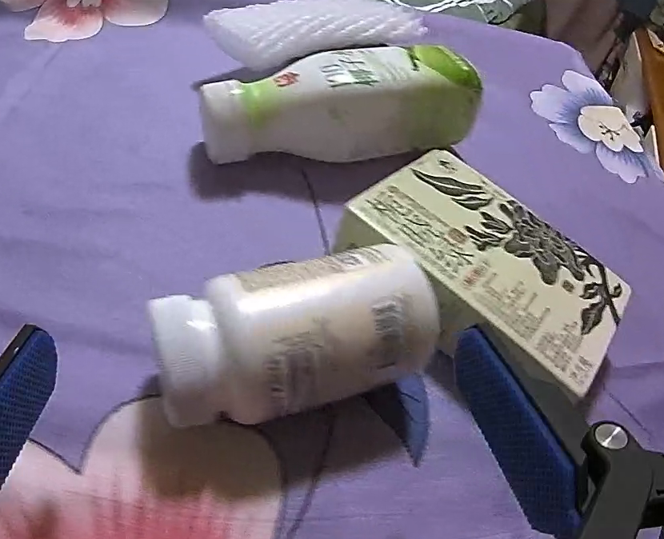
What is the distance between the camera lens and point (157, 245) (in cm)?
19.6

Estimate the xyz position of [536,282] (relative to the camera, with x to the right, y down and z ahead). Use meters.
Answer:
(0.080, 0.007, 0.181)

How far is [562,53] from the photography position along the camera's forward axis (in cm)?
41.2

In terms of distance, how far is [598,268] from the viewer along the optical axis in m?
0.194

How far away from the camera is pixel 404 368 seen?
0.151 m

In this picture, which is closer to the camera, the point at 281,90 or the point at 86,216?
the point at 86,216

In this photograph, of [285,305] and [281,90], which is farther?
[281,90]

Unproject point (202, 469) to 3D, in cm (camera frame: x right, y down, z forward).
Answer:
(-3.8, 6.4, 14.2)

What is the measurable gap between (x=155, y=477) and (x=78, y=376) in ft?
0.149

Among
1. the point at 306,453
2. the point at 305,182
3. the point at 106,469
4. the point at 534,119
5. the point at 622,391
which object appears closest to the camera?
the point at 106,469

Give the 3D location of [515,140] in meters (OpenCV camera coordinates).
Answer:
(0.128, -0.083, 0.313)

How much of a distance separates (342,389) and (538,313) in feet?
0.259

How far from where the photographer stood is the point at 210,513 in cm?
13.4

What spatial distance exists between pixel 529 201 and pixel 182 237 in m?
0.194

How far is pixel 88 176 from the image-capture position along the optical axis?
21.4cm

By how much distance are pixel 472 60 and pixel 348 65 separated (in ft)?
0.651

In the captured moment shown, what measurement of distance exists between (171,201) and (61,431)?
11.7 centimetres

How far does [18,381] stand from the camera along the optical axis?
8.6cm

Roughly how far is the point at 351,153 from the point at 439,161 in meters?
0.047

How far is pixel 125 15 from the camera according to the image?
0.331m

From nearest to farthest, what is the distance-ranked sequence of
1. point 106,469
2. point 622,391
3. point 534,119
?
point 106,469, point 622,391, point 534,119

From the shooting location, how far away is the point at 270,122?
22.1 centimetres

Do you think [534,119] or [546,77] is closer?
[534,119]
